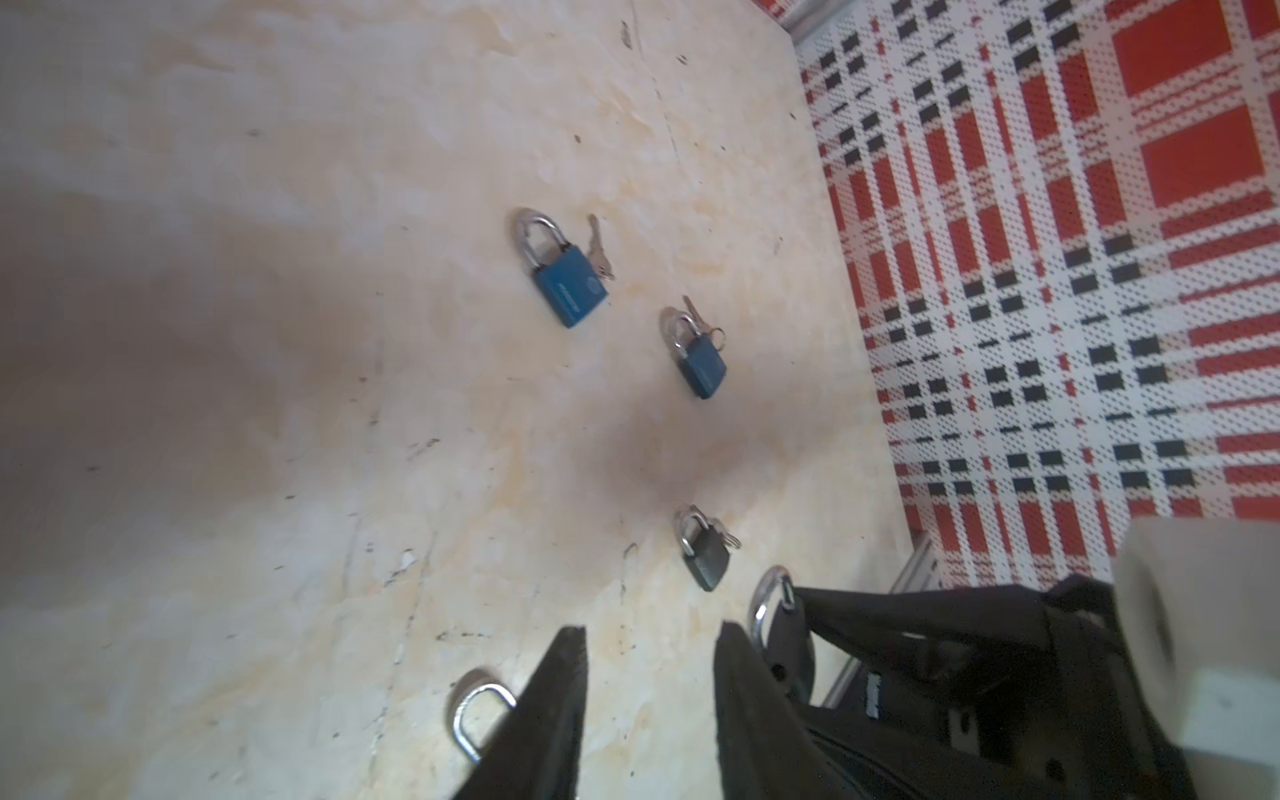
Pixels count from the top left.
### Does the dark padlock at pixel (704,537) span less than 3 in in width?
yes

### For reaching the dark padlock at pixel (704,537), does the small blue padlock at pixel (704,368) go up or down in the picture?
down

